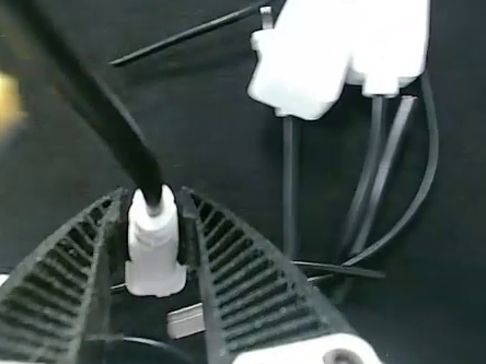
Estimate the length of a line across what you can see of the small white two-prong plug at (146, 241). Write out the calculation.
Real span ≈ 1.3 cm
Endpoints: (127, 241), (178, 241)
Apparent span = 178 - 127 = 51 px
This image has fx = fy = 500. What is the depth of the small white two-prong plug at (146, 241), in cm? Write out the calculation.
Distance from the camera = focal length × real span / apparent span = 500 × 1.3 / 51 = 12.7 cm
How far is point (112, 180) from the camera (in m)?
0.219
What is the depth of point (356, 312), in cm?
19.6
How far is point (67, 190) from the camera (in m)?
0.219
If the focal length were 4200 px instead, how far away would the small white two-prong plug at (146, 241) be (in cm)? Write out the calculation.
Distance from the camera = focal length × real span / apparent span = 4200 × 1.3 / 51 = 107.1 cm
